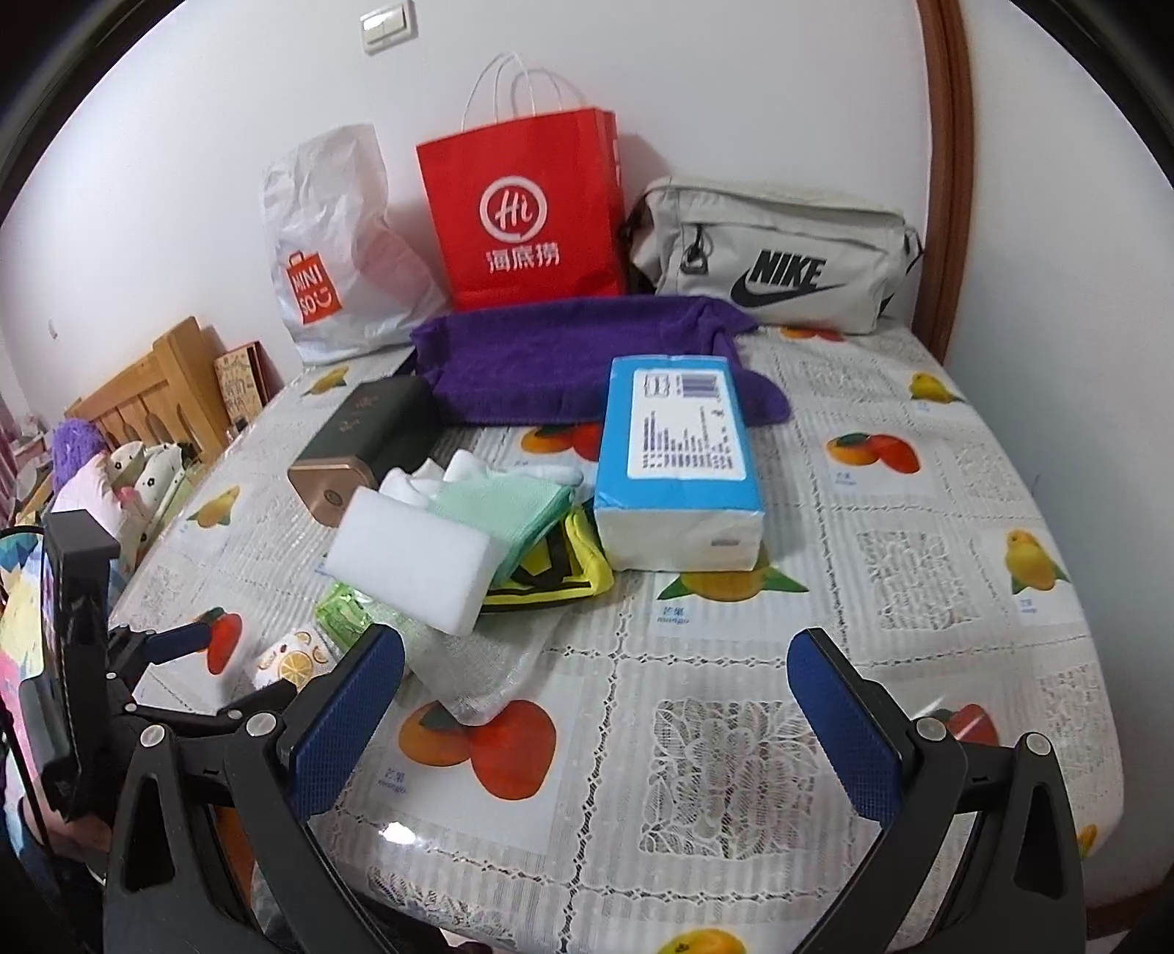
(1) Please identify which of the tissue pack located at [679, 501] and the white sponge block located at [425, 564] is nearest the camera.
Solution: the white sponge block
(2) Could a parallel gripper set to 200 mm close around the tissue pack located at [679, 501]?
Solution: yes
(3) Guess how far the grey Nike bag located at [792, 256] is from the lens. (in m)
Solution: around 0.429 m
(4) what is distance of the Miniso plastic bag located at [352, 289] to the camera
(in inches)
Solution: around 18.2 in
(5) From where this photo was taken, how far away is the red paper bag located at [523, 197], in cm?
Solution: around 44.1 cm
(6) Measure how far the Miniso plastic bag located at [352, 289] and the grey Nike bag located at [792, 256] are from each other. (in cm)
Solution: around 53.2 cm
